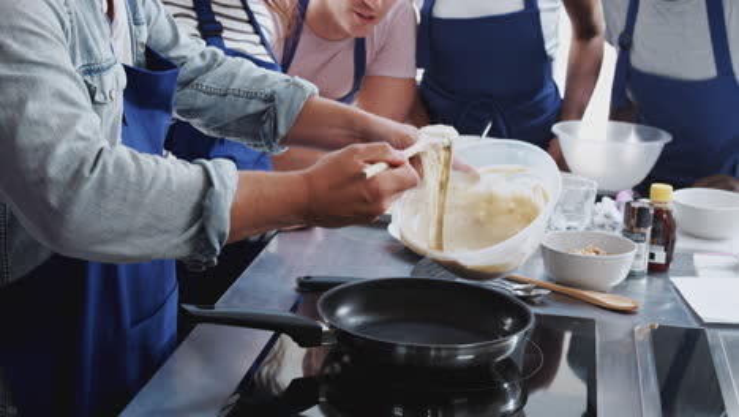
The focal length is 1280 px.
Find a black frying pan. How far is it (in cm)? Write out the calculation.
Pixel: (401, 323)
Edges: (183, 307), (531, 326)
Size in pixels = √((531 − 183)² + (326 − 307)²) = 349 px
Actual size ≈ 43.1 cm
Distance = focal length × actual size ÷ size in pixels = 1280 × 43.1 ÷ 349 = 158.1 cm
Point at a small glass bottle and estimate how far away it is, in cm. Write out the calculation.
Pixel: (662, 228)
Edges: (660, 270), (662, 184)
Size in pixels = √((662 − 660)² + (270 − 184)²) = 86 px
Actual size ≈ 12.6 cm
Distance = focal length × actual size ÷ size in pixels = 1280 × 12.6 ÷ 86 = 187.5 cm
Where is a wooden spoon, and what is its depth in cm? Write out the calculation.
Pixel: (583, 294)
Edges: (506, 277), (638, 307)
Size in pixels = √((638 − 506)² + (307 − 277)²) = 135 px
Actual size ≈ 18.2 cm
Distance = focal length × actual size ÷ size in pixels = 1280 × 18.2 ÷ 135 = 172.6 cm
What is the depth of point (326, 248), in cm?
192.3
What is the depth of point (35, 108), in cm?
130.8
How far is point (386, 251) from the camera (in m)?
1.92
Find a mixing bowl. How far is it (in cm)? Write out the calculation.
Pixel: (509, 245)
Edges: (438, 261), (547, 154)
Size in pixels = √((547 − 438)² + (261 − 154)²) = 153 px
Actual size ≈ 20.3 cm
Distance = focal length × actual size ÷ size in pixels = 1280 × 20.3 ÷ 153 = 169.8 cm
